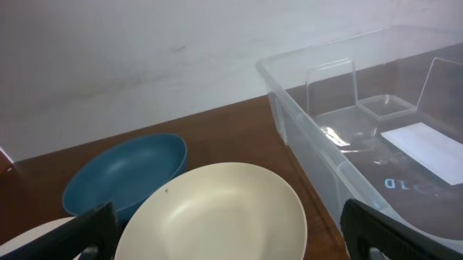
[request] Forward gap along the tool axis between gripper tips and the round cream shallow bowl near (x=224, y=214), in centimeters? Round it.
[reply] About 16cm
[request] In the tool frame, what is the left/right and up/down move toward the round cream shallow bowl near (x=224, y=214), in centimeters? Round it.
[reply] 1cm to the left and 17cm down
